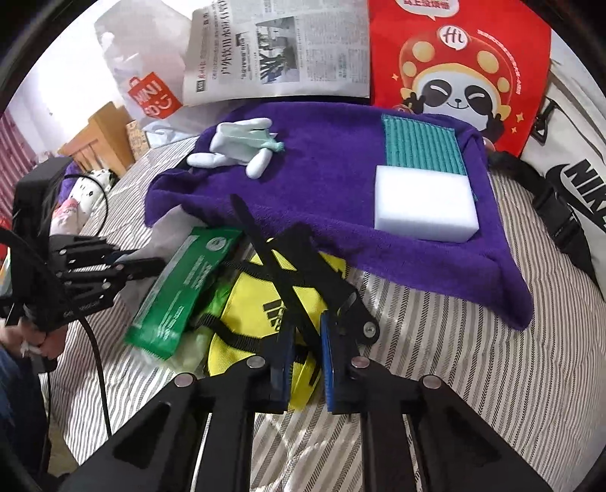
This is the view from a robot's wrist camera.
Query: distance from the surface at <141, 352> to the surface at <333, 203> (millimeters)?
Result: It comes to 218 millimeters.
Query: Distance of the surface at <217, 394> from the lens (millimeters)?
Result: 62 millimeters, roughly.
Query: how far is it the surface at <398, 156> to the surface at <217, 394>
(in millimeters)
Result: Looks like 232 millimeters.
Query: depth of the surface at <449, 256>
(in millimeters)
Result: Somewhere near 127 millimeters.
